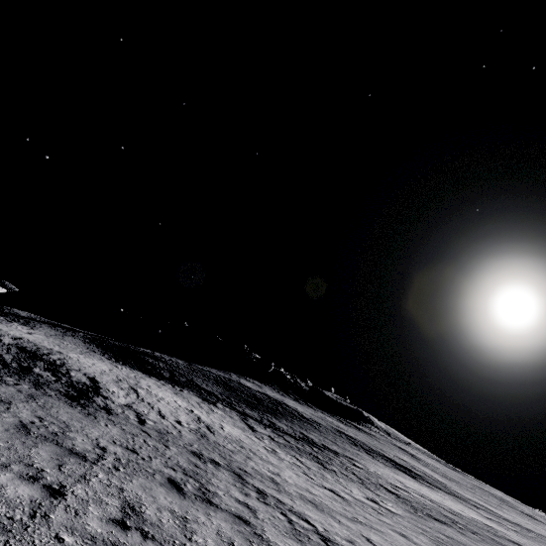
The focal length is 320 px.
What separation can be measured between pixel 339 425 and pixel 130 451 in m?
47.2

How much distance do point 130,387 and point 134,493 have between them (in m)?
16.1

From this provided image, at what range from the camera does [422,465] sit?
48504mm

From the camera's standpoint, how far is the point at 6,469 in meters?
5.30

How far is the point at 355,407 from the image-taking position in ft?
244

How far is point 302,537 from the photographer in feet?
24.1

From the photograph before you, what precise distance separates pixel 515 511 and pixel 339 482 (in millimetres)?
48805

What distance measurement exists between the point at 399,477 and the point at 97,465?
31994mm

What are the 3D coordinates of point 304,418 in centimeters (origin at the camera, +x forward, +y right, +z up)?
(4103, 409, -1932)

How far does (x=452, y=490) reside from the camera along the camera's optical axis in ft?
124

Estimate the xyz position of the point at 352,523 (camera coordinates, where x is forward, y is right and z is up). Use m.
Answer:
(10.25, 2.60, -8.32)

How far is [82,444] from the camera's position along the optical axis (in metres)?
7.98

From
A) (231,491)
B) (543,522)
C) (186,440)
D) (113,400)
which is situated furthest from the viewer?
(543,522)

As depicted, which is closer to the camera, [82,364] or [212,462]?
[212,462]

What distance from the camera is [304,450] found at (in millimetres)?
23549

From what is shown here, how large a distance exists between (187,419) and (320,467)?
29.3 feet

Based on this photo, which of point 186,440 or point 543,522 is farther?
point 543,522

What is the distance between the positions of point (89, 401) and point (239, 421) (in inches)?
548

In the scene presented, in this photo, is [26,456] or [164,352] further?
[164,352]

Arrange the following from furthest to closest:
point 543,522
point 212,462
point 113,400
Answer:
point 543,522 → point 113,400 → point 212,462

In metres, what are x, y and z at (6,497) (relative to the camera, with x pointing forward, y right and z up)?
(4.48, -3.98, -3.38)

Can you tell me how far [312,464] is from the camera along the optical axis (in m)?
19.8

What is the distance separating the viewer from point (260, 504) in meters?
8.55
